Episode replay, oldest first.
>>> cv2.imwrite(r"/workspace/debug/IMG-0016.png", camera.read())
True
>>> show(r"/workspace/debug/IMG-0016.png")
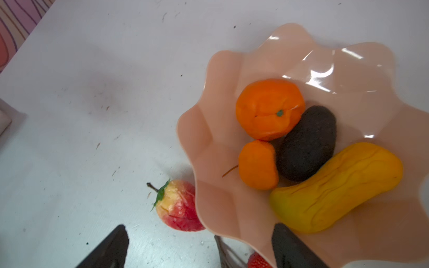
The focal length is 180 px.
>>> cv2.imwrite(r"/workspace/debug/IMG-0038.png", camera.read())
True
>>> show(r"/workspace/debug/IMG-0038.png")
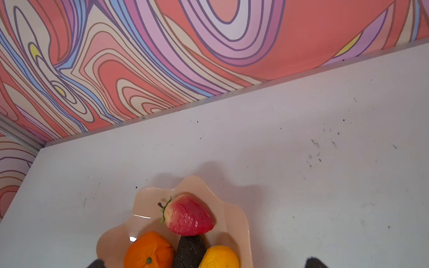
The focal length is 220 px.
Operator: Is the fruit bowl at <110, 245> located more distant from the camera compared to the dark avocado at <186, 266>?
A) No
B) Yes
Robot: B
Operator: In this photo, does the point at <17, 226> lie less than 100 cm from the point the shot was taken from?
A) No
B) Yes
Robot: B
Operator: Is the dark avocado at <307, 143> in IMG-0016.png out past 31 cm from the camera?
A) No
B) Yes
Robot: A
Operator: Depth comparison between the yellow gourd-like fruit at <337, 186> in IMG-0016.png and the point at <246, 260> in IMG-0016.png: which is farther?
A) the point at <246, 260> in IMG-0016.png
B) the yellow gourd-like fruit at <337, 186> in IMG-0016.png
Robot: A
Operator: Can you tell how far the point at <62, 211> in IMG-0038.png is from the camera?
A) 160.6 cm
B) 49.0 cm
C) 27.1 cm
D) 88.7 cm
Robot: B
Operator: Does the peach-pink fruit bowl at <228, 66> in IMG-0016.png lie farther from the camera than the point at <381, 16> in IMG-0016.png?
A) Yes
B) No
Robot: B
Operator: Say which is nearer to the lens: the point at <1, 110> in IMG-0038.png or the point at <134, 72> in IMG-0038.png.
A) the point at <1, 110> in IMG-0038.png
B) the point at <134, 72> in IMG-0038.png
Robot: B
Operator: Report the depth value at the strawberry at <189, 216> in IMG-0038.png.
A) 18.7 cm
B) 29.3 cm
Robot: B
